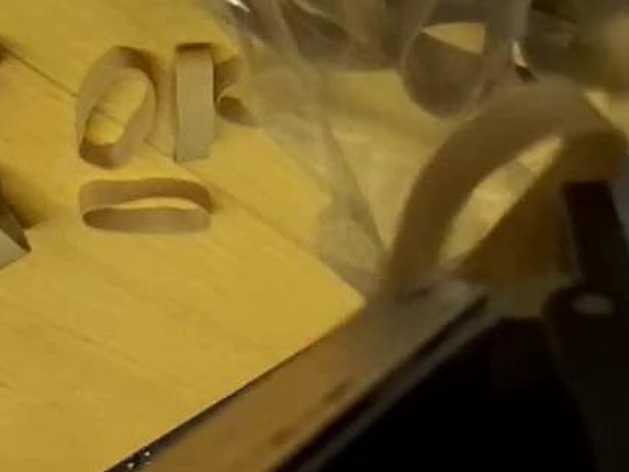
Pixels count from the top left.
The distance from the camera to the spot at 350,433 is 10.5 centimetres.
The z-distance from the camera to the spot at 120,292 is 51.6 centimetres.
The range from the camera to the spot at 313,333 is 57.8 centimetres.
The depth at the spot at 260,162 is 46.7 centimetres.
